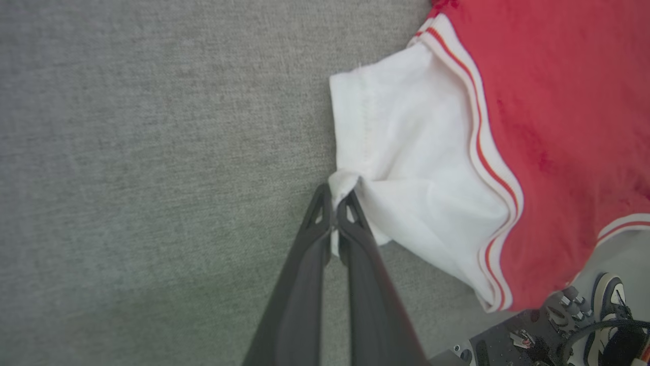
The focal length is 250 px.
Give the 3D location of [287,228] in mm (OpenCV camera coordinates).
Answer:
(-16, 23, 107)

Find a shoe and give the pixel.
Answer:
[609, 299]

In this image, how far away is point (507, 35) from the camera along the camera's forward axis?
0.433ft

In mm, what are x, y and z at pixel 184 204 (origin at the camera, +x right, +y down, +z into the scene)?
(-54, 11, 95)

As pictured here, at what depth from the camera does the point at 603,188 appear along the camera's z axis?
0.156 meters

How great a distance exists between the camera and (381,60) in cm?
11.4

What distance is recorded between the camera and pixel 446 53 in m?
0.112

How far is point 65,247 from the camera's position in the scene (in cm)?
8.5

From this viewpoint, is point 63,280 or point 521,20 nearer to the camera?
point 63,280

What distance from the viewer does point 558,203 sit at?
0.150 meters

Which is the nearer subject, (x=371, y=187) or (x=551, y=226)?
(x=371, y=187)

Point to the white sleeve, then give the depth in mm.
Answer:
(406, 152), 113 mm

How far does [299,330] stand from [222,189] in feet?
0.206

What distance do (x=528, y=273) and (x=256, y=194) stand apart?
165 millimetres

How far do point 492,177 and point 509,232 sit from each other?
1.46 inches

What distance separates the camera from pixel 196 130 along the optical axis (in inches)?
3.72

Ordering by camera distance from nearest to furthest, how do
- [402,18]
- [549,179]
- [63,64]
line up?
[63,64] < [402,18] < [549,179]

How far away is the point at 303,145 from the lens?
0.106 meters

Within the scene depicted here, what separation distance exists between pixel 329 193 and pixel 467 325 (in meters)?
0.129
